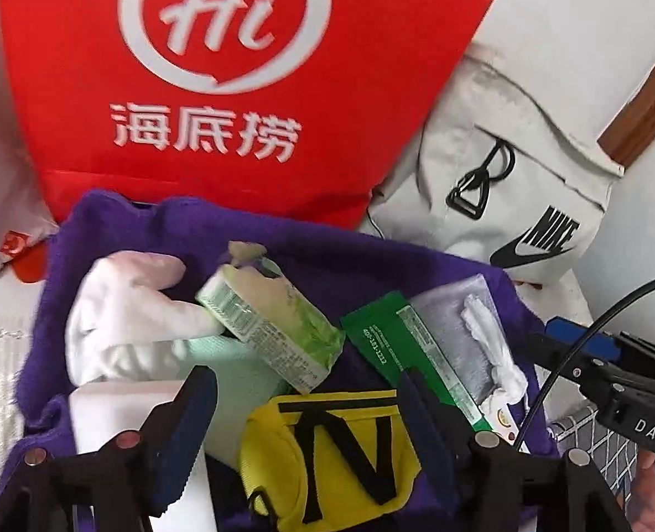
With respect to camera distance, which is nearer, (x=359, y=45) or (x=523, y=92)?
(x=359, y=45)

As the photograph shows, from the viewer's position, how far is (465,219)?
0.782 ft

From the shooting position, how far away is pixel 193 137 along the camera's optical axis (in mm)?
153

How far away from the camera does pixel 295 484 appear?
0.125 metres

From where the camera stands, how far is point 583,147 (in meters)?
0.251

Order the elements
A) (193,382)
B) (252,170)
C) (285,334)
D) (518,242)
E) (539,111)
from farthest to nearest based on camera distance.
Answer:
(518,242) > (539,111) > (252,170) > (285,334) > (193,382)

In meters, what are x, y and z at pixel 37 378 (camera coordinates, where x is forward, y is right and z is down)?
(0.107, -0.132, 0.050)

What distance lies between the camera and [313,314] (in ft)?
0.606

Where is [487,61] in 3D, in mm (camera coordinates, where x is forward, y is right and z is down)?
(184, 112, -141)

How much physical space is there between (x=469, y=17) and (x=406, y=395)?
16.2cm

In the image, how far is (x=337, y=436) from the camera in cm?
15.5

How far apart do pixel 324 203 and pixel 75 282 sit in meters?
0.155

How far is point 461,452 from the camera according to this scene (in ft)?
0.231

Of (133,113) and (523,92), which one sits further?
(523,92)

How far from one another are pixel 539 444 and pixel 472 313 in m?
0.123

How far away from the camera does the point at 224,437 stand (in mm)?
148

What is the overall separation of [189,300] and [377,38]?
0.171m
